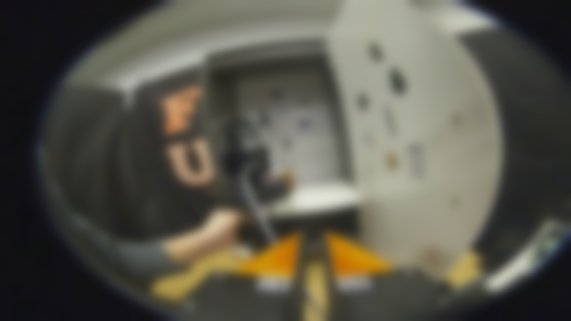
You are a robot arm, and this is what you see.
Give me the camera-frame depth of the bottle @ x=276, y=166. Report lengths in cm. 81.5
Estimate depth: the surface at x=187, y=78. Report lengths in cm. 82.8
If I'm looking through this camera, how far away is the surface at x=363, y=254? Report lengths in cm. 9.2
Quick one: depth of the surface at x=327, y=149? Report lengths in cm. 82.7
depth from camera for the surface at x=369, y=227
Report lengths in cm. 41.0
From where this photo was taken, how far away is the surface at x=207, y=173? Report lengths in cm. 97.9
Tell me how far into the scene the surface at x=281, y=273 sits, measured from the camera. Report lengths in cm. 8.1
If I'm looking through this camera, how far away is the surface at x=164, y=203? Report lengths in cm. 89.9
